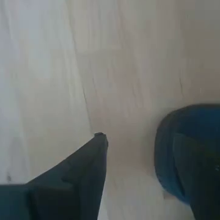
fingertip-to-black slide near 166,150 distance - 0.050 m.
